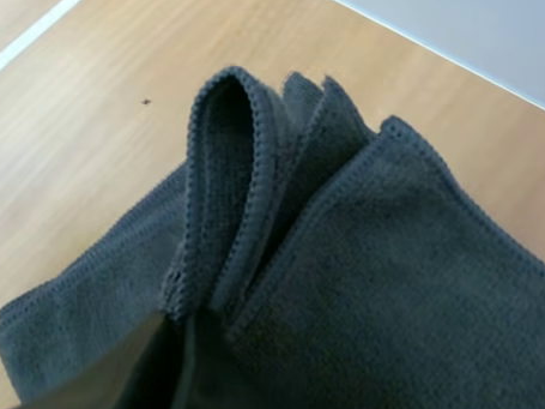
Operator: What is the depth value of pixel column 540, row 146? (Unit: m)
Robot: 0.229 meters.
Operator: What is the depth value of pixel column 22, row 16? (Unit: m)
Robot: 0.300 meters.
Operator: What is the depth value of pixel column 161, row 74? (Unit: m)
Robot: 0.269 meters.
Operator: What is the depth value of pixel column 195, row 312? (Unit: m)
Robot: 0.115 meters.
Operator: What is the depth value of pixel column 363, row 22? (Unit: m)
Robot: 0.267 meters.
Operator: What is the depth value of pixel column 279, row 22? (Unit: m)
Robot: 0.275 meters.
